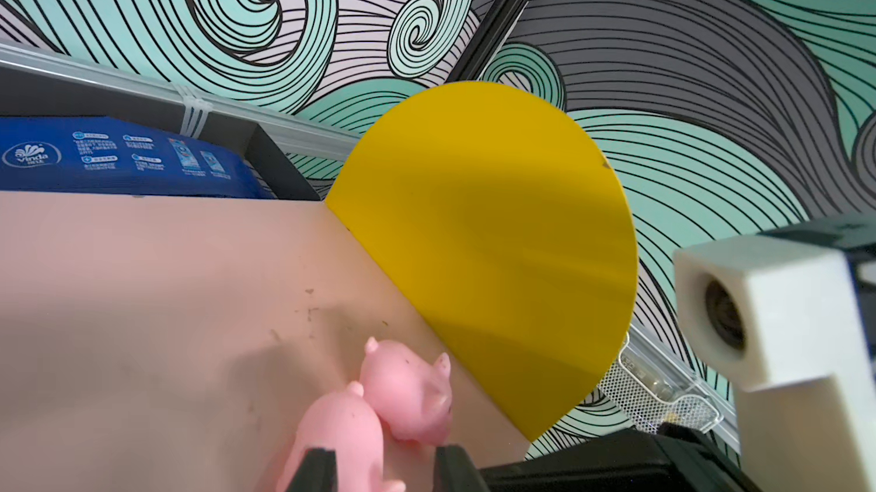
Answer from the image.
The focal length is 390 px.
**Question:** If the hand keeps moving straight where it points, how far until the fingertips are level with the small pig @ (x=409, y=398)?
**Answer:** The small pig @ (x=409, y=398) is 0.060 m ahead.

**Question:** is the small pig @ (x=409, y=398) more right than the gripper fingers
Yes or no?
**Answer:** Yes.

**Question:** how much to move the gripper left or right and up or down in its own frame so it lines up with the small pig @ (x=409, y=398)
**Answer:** The gripper should go 0.011 m right and 0.043 m down.

